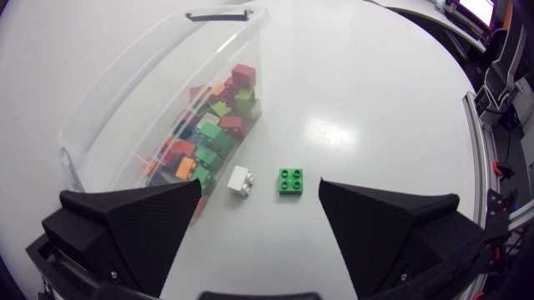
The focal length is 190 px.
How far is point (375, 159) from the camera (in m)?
0.253
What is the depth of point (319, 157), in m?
0.272
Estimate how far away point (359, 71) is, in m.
0.357
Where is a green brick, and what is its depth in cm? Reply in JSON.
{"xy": [289, 175], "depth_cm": 24.5}
